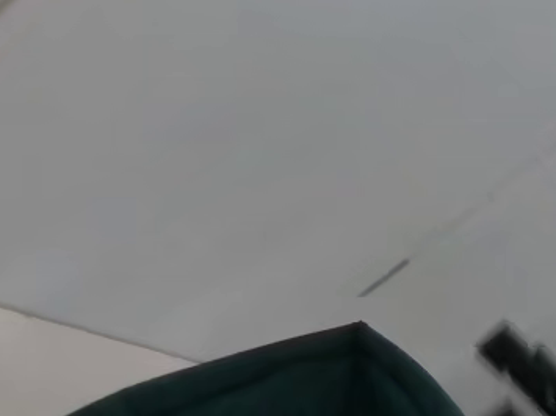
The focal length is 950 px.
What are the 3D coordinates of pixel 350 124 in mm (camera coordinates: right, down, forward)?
(37, -43, 498)

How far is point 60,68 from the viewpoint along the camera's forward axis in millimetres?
377

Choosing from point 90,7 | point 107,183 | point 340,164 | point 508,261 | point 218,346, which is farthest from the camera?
point 508,261

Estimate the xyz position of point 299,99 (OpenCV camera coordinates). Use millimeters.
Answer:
(11, -52, 461)

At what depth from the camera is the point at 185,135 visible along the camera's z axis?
0.443 m

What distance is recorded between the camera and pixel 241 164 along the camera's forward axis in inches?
18.91

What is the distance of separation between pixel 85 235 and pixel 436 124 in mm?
204

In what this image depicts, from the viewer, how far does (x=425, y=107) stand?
517 millimetres

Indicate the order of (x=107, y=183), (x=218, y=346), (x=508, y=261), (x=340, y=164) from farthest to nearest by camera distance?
(x=508, y=261), (x=218, y=346), (x=340, y=164), (x=107, y=183)

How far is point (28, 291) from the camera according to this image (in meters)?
0.481

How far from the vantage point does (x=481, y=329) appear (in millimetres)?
849

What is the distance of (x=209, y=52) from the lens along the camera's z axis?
0.408 metres

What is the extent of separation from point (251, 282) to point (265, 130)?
0.141m

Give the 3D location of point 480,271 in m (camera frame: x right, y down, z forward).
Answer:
(0.159, 0.050, 0.741)

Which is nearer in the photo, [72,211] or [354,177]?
[72,211]

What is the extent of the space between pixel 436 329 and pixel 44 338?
391 millimetres

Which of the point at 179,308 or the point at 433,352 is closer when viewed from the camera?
the point at 179,308

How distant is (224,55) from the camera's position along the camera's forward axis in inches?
16.28

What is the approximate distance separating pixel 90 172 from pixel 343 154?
0.478 ft

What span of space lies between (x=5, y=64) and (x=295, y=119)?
153 millimetres

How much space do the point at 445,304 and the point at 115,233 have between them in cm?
36.2

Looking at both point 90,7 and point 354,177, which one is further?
point 354,177

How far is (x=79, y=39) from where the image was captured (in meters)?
0.371
